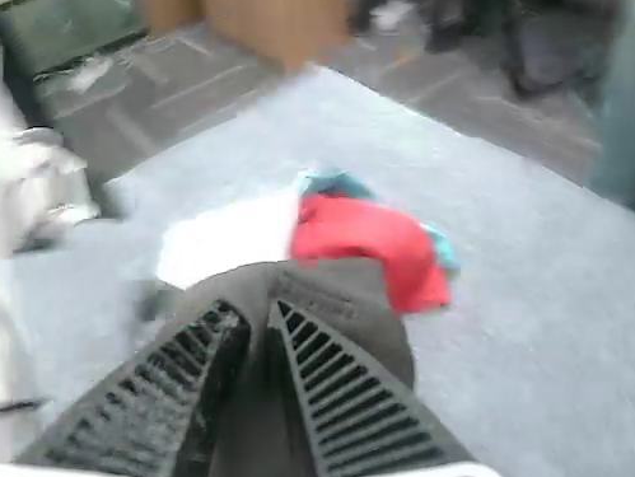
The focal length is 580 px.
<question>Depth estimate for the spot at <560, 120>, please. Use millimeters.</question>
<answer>Roughly 1613 mm from the viewpoint.</answer>
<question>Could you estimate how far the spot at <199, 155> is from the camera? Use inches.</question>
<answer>Approximately 26.2 in.</answer>
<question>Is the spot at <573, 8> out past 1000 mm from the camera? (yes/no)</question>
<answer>yes</answer>
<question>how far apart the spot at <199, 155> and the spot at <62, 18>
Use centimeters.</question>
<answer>Best guess: 186.6 cm.</answer>
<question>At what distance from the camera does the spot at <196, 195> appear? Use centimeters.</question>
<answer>I'd estimate 62.1 cm.</answer>
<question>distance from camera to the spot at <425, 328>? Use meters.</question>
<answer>0.463 m from the camera.</answer>
